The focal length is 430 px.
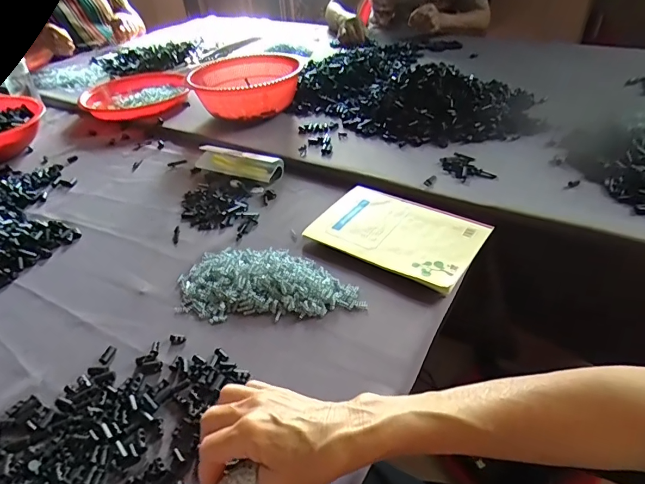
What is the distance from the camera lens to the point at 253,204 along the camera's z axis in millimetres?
666

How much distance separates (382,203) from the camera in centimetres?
61.7

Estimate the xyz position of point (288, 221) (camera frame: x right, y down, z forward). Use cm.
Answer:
(-4.9, -3.0, 61.8)

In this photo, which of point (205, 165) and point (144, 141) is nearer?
point (205, 165)

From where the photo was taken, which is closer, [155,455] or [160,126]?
[155,455]

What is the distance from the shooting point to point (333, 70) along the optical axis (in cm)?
97.9

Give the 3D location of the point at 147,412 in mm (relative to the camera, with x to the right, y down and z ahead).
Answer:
(-158, 154, 388)

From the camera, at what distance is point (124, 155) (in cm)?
85.0

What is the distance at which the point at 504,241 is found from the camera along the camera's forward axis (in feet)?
1.888

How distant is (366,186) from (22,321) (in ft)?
1.572

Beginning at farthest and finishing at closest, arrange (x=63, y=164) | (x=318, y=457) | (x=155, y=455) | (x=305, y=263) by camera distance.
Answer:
1. (x=63, y=164)
2. (x=305, y=263)
3. (x=155, y=455)
4. (x=318, y=457)

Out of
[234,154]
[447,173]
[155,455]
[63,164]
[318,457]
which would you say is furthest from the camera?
[63,164]

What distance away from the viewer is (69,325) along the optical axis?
1.613 ft

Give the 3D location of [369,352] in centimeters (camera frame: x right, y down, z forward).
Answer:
(4.7, 11.1, 43.1)

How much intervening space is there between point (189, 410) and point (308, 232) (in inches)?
10.56

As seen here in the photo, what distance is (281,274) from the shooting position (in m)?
0.502

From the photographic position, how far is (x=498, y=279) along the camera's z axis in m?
0.625

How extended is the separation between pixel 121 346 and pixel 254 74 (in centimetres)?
72.6

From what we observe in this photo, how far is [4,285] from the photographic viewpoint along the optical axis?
0.557 metres

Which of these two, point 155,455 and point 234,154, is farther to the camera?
point 234,154

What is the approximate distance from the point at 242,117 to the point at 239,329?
0.524 meters

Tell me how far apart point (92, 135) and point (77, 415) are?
743 millimetres

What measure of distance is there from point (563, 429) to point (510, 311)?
1.237ft
